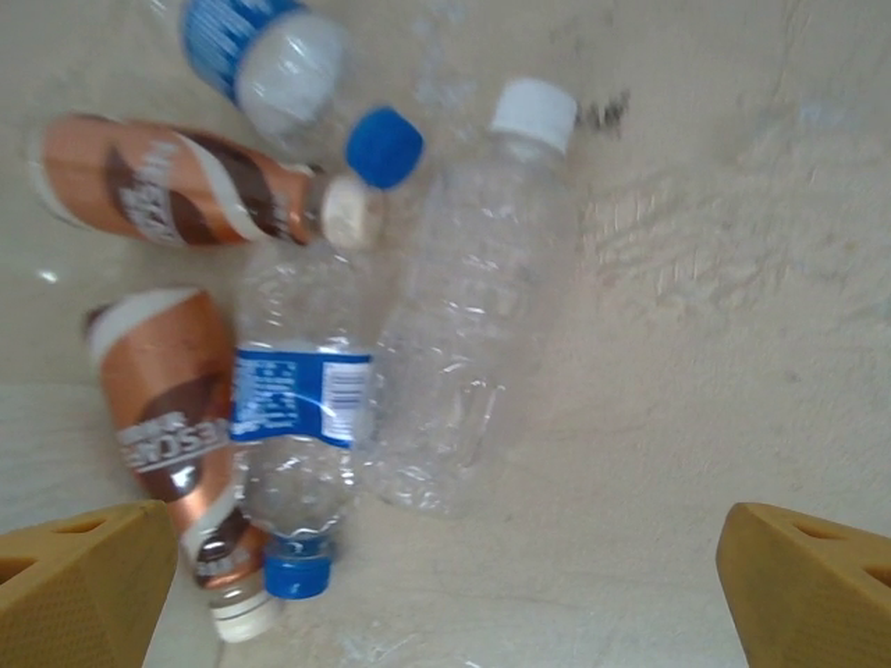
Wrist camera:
- Test item: indicate whether the white cap at <536, 110> is located left or right of the gripper.
(1) right
(2) left
- (1)
- from the fingertips, is the blue cap at <384, 146> under 10 cm away
(1) Yes
(2) No
- (2)
- State the up/down offset of the white cap at <536, 110> from the gripper's pointing line in the gripper's frame.
(1) down by 5.5 cm
(2) up by 5.5 cm
- (2)
- How far is the white cap at <536, 110> beyond where the jaws currently end, along the gripper axis?
(1) 14.4 cm
(2) 4.2 cm
(3) 26.7 cm
(4) 7.8 cm
- (1)
